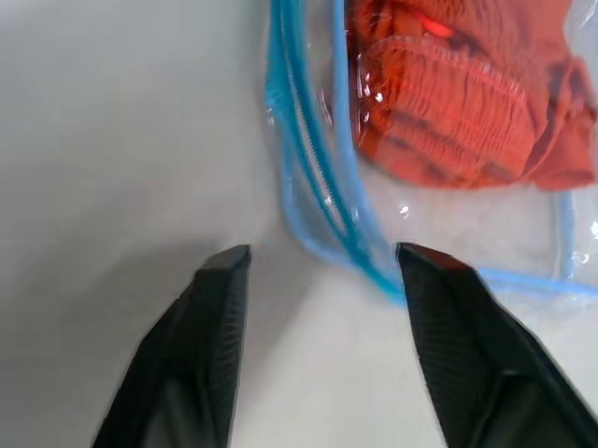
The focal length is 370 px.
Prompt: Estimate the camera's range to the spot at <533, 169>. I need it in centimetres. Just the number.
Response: 15.9

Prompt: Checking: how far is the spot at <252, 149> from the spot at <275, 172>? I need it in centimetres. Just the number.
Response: 1.1

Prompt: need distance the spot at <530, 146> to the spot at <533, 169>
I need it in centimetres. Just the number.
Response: 1.9

